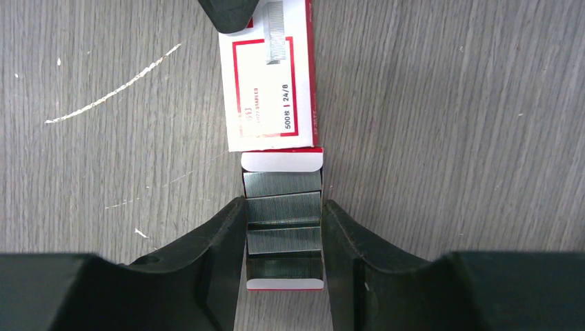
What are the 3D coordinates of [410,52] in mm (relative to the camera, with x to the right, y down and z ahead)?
(56, -54, 138)

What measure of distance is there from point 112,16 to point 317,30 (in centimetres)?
9.8

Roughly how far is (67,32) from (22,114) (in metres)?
0.048

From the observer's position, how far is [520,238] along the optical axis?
0.150 metres

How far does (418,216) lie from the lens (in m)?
0.150

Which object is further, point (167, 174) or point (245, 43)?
point (167, 174)

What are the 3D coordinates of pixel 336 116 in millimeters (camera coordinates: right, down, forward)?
(23, -26, 144)

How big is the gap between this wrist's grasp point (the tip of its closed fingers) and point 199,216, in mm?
44

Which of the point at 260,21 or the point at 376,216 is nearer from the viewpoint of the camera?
the point at 260,21

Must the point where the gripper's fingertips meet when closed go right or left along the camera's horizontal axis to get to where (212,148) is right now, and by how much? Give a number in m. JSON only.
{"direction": "left", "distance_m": 0.035}

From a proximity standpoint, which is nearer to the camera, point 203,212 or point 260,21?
point 260,21

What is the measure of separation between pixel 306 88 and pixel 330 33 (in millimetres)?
31

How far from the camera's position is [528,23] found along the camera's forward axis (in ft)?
0.440

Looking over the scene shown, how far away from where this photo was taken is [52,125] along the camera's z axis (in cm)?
15.0

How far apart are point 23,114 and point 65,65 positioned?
3.4cm

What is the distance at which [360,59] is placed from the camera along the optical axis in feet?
0.457

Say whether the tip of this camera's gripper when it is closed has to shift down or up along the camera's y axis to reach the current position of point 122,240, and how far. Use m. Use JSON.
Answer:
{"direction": "down", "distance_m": 0.020}

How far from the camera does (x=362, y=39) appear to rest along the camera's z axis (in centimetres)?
13.8

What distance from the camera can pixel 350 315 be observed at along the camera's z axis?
7.2 centimetres

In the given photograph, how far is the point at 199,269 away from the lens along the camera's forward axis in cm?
6.9

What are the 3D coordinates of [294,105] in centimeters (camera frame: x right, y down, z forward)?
(0.2, -2.8, 13.1)

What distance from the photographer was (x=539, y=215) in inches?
5.80

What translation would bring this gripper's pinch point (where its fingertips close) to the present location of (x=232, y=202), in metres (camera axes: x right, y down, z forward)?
(-0.023, -0.003, -0.012)

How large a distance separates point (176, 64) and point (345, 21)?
82 mm

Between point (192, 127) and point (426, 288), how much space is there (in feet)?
0.431
